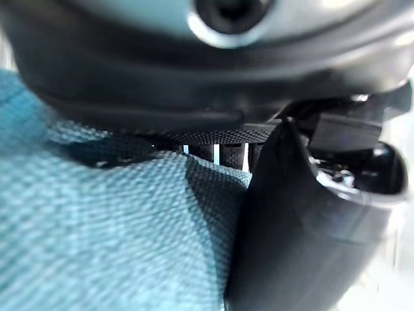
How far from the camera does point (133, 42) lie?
4.1cm

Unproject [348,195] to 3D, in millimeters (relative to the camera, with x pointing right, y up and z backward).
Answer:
(32, -8, -48)

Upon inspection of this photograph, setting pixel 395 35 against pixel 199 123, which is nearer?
pixel 395 35

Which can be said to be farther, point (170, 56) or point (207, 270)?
point (207, 270)

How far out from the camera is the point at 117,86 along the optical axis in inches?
1.95

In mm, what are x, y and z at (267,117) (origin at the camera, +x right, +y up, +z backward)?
(16, 14, -62)

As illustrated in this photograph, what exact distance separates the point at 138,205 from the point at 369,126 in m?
0.070

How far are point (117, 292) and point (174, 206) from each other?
25 millimetres

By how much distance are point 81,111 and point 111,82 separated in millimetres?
17

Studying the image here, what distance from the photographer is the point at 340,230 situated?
0.051 m

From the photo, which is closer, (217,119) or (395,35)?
(395,35)

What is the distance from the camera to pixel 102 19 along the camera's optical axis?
0.037m

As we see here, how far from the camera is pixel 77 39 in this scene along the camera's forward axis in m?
0.041

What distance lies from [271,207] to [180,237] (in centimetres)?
3.0

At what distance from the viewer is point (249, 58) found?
44 mm

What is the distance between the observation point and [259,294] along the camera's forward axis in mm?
68

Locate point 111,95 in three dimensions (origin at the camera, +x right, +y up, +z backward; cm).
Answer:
(-2.8, 1.8, -5.3)

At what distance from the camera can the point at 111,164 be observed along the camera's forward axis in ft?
0.193

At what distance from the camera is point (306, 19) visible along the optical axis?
3.8cm

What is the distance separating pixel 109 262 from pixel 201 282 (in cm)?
3.0

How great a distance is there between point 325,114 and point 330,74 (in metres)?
0.013
